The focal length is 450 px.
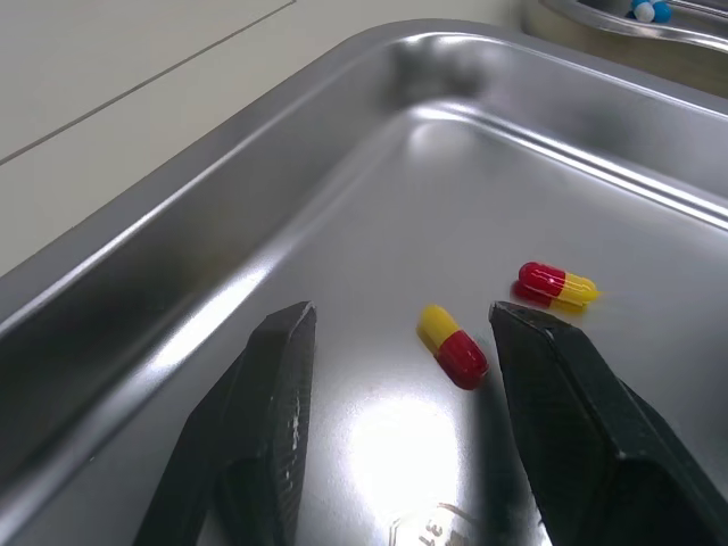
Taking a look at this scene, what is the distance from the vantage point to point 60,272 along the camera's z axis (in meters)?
0.08

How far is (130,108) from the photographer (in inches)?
6.14

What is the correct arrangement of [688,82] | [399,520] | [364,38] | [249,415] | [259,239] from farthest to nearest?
[688,82]
[364,38]
[259,239]
[399,520]
[249,415]

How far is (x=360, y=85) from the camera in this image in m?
0.13

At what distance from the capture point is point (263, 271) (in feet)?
0.37

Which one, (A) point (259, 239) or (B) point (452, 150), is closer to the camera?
(A) point (259, 239)

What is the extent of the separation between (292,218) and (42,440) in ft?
0.24

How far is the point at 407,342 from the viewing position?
106mm

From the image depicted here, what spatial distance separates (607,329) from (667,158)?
6.4 cm

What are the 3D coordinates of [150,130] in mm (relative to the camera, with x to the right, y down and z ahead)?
(-73, -48, 149)

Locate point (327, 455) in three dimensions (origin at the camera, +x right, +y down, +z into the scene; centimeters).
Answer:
(-0.8, 3.7, 9.0)

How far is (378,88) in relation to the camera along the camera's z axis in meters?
0.14

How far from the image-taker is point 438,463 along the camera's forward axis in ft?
0.30

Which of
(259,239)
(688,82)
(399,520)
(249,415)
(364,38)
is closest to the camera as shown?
(249,415)

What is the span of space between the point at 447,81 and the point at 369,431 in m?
0.11

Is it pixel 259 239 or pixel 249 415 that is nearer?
pixel 249 415

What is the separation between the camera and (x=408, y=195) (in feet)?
0.45

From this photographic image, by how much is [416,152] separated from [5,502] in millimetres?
131

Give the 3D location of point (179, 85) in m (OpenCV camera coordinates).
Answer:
(-0.070, -0.070, 0.166)

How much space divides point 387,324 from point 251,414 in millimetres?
51

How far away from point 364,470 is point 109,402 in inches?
2.11

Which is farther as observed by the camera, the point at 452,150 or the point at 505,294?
the point at 452,150

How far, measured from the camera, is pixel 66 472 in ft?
0.27
